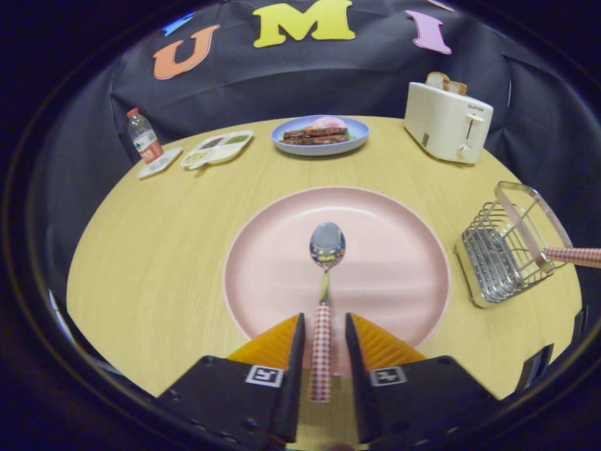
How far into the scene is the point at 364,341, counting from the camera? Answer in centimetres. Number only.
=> 9.3
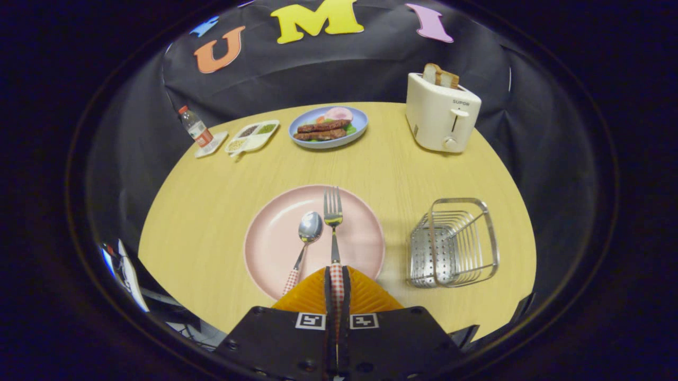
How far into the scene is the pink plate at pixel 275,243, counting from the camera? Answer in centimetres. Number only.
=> 23.5
